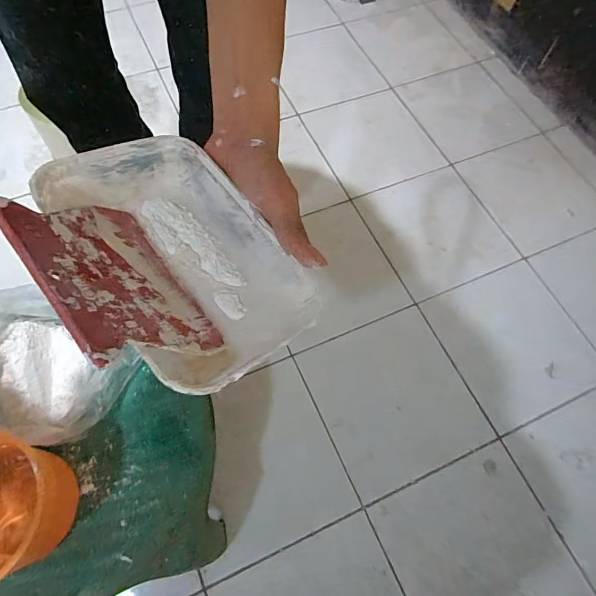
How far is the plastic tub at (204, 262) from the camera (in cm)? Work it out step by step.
Edges: (101, 148), (255, 369)
Physical size ≈ 17.3 cm
Apparent size = √((255 − 101)² + (369 − 148)²) = 269 px
Focal length ≈ 390 px
Distance = focal length × physical size ÷ apparent size = 390 × 17.3 ÷ 269 = 25.1 cm
